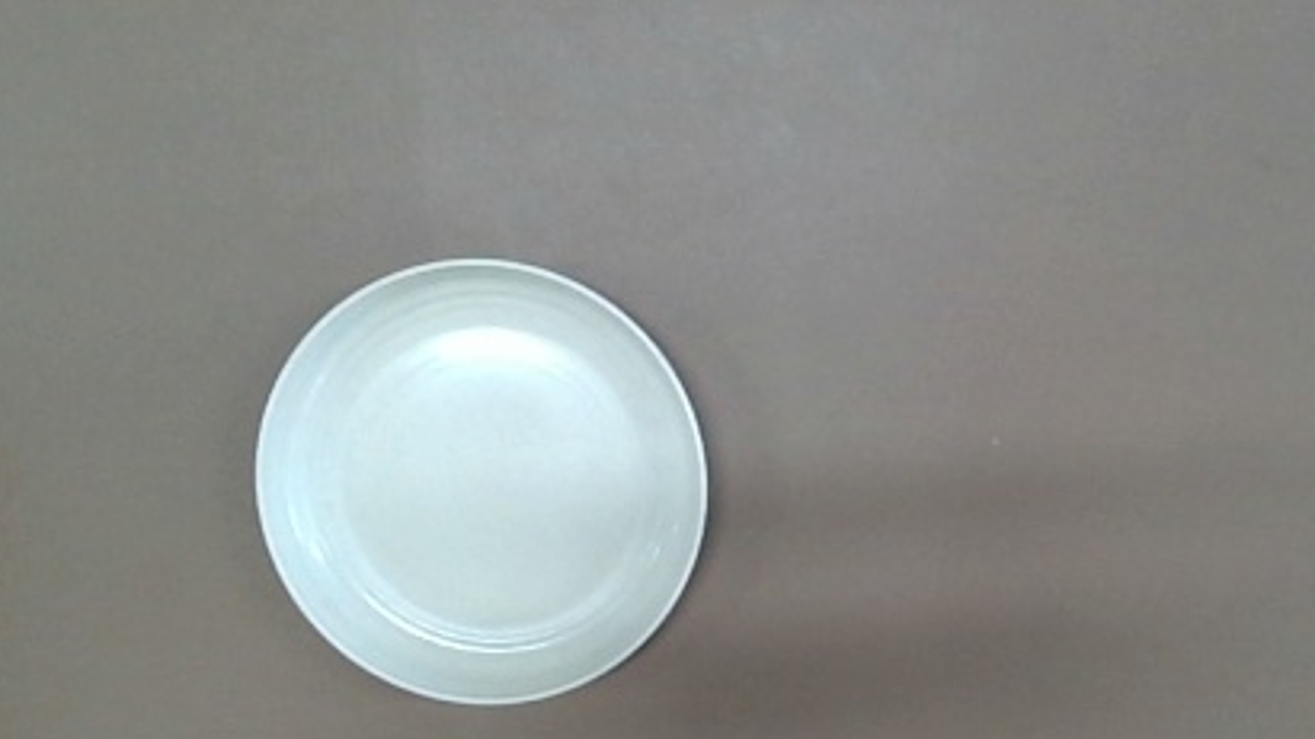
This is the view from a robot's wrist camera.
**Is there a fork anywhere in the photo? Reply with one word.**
No

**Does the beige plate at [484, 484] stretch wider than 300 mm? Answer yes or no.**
No

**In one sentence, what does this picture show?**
The picture shows a single pale, round, empty dish resting on a plain grey-brown surface.

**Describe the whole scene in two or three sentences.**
An empty, round, whitish dish with a raised rim sits on a plain grey-brown surface, left of centre in the view. Light reflects off its glossy inside, and faint shadows stretch across the surface to its right.

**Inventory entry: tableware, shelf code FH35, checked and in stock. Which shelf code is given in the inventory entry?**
The shelf code is FH35.

